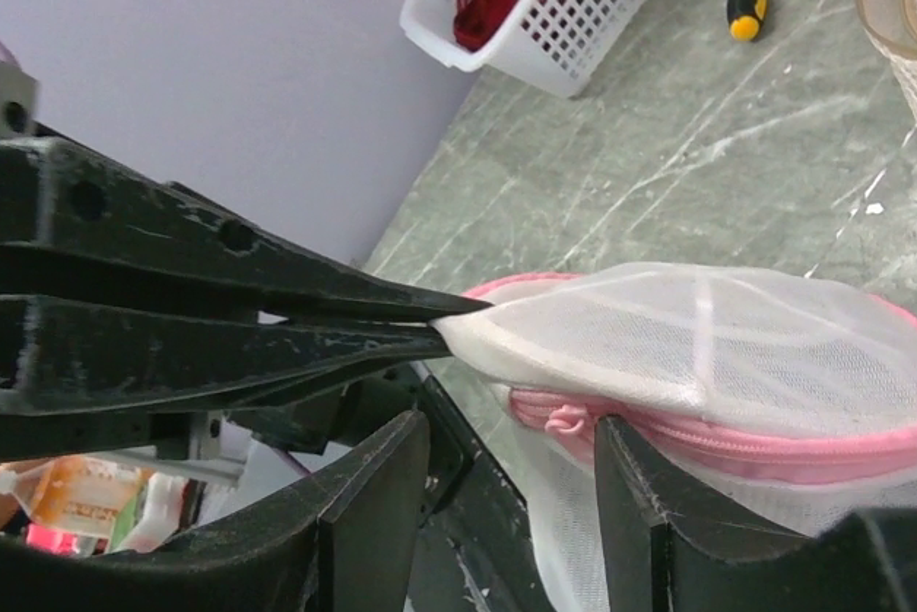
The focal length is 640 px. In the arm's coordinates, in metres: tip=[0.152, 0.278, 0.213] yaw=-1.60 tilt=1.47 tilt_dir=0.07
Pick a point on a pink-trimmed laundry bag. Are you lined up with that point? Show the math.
Pink-trimmed laundry bag: at (793, 387)
Spot straight below the gripper: (544, 441)
Offset right in the image ≈ 0.049 m
Offset up in the image ≈ 0.011 m
Image right, in the arm's axes = (cos(yaw), sin(yaw)) = (cos(-1.60), sin(-1.60)) = (-0.029, -1.000)
Image up, in the arm's axes = (-sin(yaw), cos(yaw)) = (1.000, -0.029)
Move = offset right × image right + offset up × image up = 0.049 × (-0.029, -1.000) + 0.011 × (1.000, -0.029) = (0.010, -0.049) m
Target = tip + move = (0.152, 0.278) + (0.010, -0.049) = (0.162, 0.229) m
Length of the move = √(0.010² + (-0.049)²) = 0.050 m
Lined up (within 0.02 m)? 0.050 ≥ 0.02, so no
